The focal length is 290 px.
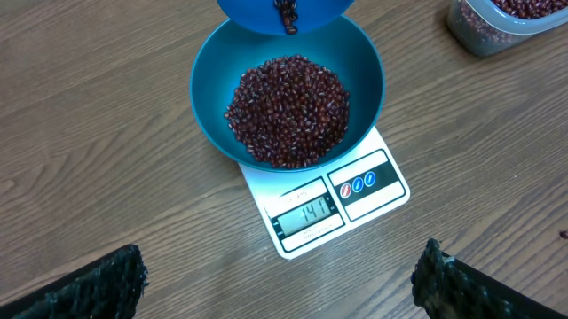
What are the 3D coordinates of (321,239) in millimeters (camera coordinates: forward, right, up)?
(291, 37, -80)

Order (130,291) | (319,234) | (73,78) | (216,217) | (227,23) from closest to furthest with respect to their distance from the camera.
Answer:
(130,291) < (227,23) < (319,234) < (216,217) < (73,78)

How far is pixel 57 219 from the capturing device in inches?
12.55

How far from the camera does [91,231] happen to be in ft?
1.029

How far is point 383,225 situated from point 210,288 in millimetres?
192

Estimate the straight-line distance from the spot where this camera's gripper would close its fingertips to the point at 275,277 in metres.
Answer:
0.218

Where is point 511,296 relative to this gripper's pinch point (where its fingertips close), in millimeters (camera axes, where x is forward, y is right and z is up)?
(-32, 51, 4)

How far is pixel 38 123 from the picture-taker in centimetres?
35.6

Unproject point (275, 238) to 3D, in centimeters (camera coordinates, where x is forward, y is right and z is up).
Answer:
(29.1, -1.0, -8.0)

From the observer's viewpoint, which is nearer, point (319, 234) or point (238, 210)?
point (319, 234)

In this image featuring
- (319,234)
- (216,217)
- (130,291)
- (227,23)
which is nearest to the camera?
(130,291)

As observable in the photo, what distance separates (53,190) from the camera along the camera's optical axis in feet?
1.080

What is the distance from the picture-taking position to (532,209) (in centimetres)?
30.7

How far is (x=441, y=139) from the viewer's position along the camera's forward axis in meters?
0.333

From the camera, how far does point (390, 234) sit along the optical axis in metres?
0.304

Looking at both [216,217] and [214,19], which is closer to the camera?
[216,217]

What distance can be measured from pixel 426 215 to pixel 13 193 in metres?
0.466

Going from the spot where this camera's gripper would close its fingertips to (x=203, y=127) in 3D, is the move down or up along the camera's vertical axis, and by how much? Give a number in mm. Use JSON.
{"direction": "up", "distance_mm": 61}

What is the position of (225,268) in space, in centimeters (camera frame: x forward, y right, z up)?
(29.8, -6.1, -11.3)

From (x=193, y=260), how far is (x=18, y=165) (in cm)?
24.6

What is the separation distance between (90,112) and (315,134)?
0.285 m

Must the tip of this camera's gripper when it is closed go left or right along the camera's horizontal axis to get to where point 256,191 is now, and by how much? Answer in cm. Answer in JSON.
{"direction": "left", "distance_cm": 2.8}

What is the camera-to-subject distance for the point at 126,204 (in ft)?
1.055

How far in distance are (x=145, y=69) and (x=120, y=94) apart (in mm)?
45

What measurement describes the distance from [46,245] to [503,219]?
494mm

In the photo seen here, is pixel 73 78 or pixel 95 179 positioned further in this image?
pixel 73 78

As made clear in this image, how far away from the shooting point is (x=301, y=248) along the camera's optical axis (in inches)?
11.36
